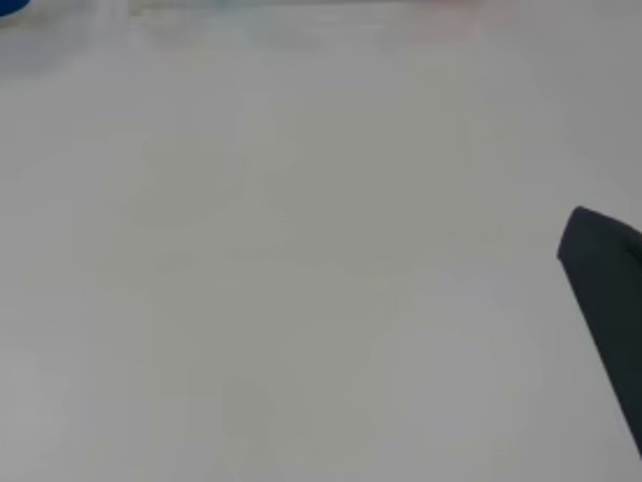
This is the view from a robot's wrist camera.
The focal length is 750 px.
[request] Tell me the distance from the viewpoint to the spot at pixel x=568, y=466. (Unit: mm) Format: JSON
[reply] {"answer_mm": 265}
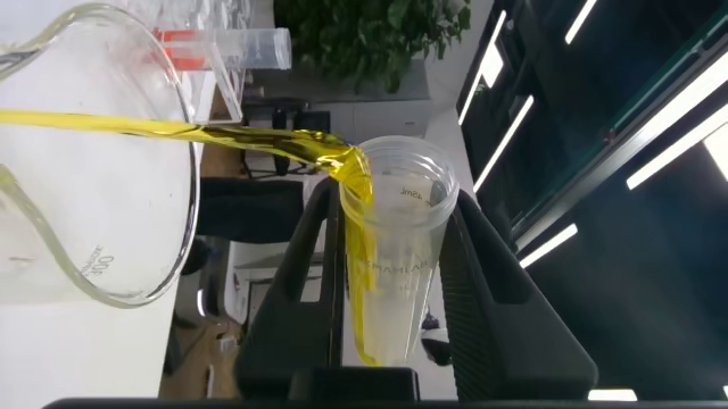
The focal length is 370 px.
[request] Tell me the distance from the viewpoint to the spot at pixel x=167, y=353. (Unit: mm) Format: JSON
[reply] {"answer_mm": 1645}
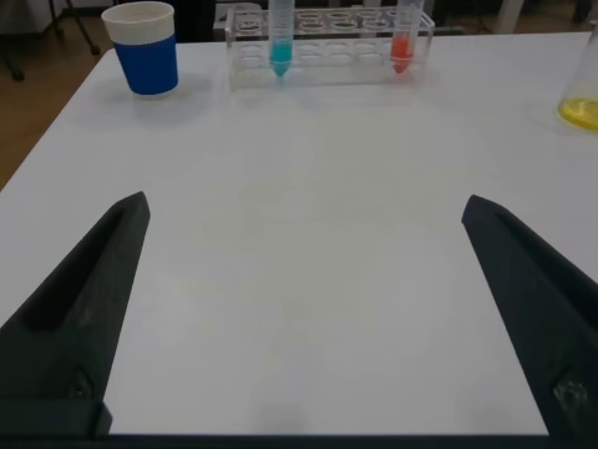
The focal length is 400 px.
[request] Tell me the distance from the viewpoint to the spot at pixel x=436, y=111. (Unit: mm) Format: JSON
[reply] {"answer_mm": 461}
